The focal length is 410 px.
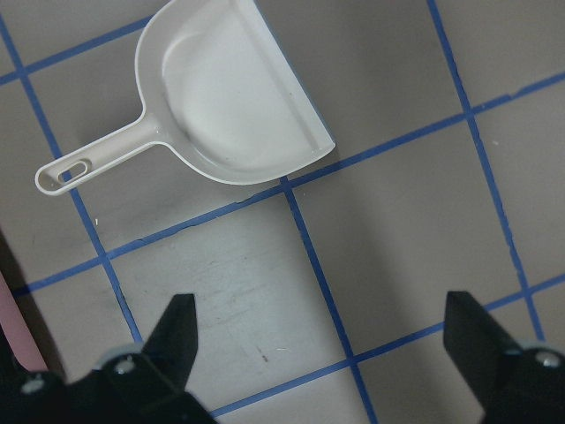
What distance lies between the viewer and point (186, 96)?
0.495m

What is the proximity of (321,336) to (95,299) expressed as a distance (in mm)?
278

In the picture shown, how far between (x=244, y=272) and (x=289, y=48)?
11.03 inches

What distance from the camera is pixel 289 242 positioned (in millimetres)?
501

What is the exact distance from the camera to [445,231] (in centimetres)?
51.0

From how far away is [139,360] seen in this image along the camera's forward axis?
0.098m

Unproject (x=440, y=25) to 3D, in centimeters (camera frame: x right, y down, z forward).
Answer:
(19.3, -23.4, 51.3)

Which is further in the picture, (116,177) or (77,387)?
(116,177)

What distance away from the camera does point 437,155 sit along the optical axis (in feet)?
1.678

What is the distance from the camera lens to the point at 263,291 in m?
0.500

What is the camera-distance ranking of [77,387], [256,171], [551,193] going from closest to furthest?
[77,387]
[256,171]
[551,193]

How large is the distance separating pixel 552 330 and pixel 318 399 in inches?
12.12

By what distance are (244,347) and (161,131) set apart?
0.281 m

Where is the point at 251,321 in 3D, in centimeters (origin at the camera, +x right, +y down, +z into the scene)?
(-4.3, 13.5, 49.9)

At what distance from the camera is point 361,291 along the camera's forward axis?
50.5 cm

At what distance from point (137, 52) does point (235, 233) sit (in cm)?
24.2

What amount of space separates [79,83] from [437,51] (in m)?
0.442

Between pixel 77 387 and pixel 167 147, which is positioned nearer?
pixel 77 387

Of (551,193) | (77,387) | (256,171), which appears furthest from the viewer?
(551,193)

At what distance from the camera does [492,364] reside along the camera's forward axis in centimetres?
10.6

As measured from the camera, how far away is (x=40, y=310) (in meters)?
0.489

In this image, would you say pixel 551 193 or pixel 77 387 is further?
pixel 551 193

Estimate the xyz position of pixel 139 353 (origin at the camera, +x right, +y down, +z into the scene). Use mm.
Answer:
(-36, 35, 100)
